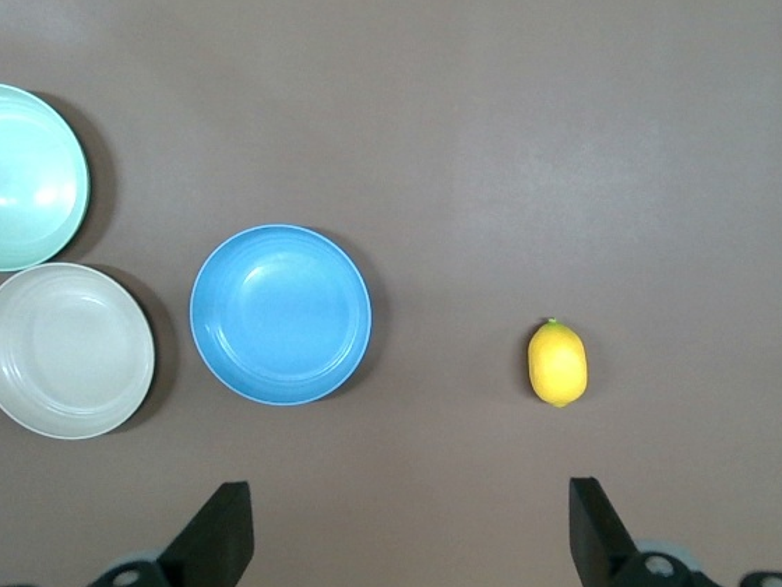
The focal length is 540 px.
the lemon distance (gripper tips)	40 cm.
